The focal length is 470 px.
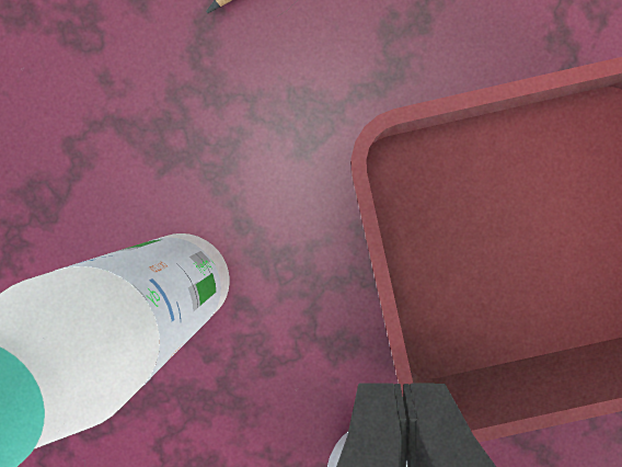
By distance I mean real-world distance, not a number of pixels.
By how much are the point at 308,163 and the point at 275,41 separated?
0.180ft

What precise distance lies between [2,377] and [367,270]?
0.15m

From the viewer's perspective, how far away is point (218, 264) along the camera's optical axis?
0.693 feet

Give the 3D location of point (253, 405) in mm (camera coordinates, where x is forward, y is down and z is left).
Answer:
(229, 83, 27)

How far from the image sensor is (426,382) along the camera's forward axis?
0.698 feet

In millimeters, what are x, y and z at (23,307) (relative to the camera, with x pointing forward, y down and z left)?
(115, 17, 66)

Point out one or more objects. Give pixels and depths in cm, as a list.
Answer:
- bin (567, 240): 20.4 cm
- bottle (46, 363): 10.6 cm

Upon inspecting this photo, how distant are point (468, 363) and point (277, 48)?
0.550 ft

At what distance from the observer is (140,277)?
0.485 feet

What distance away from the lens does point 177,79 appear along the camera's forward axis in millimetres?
214

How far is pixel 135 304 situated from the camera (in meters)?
0.14

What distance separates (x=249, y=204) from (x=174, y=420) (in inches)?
4.37

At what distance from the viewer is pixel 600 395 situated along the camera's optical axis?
16.8cm

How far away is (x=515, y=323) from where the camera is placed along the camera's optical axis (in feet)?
0.69

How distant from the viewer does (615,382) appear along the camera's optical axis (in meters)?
0.17
